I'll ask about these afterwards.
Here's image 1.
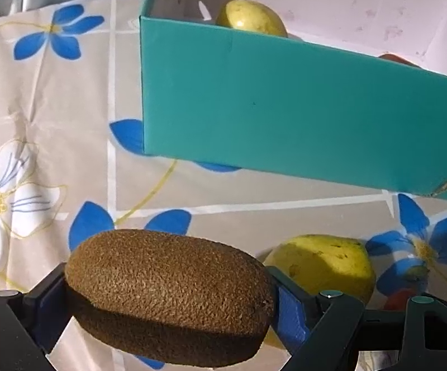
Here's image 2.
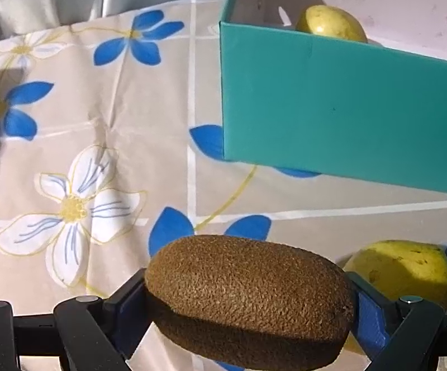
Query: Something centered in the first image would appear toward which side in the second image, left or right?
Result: right
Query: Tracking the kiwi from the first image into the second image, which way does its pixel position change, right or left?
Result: right
